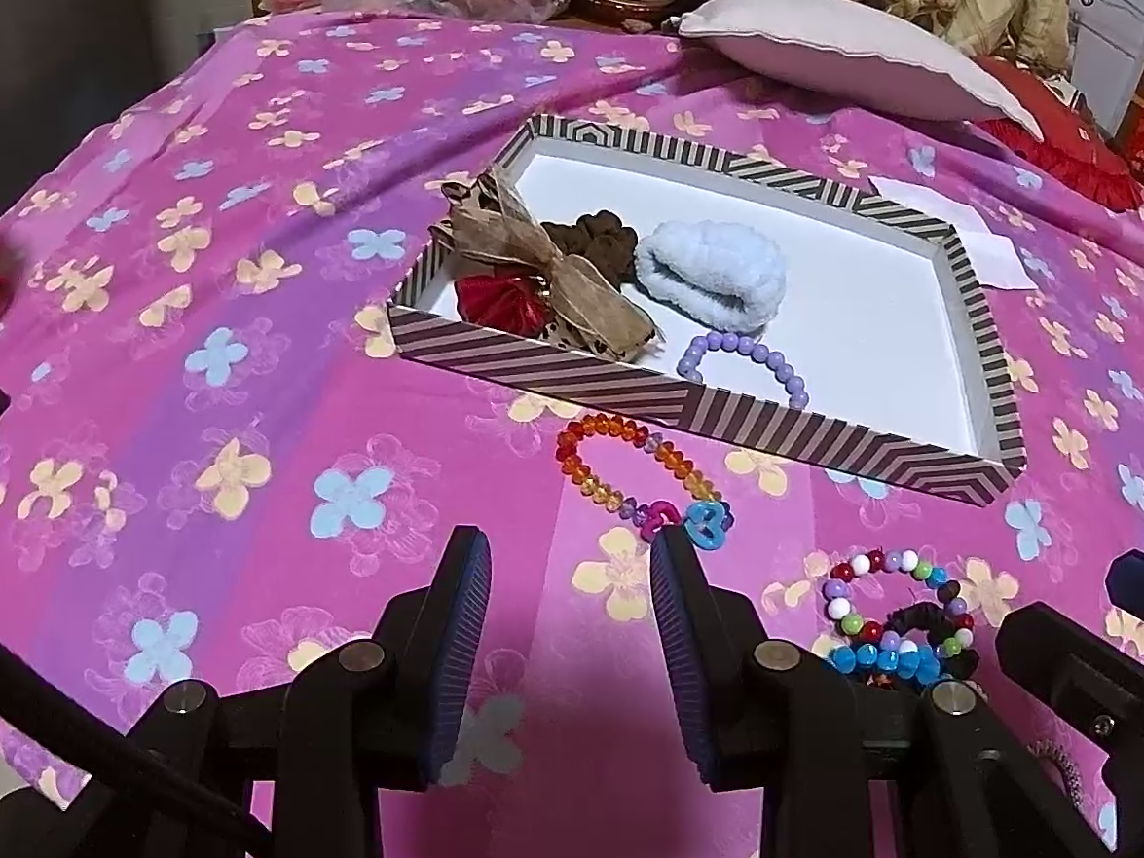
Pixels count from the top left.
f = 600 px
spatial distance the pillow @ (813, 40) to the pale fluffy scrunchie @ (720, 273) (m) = 0.35
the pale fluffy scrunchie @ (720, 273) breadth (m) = 0.08
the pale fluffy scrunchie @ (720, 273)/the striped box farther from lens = pale fluffy scrunchie
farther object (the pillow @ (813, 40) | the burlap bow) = pillow
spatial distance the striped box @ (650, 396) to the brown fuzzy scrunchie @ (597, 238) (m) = 0.11
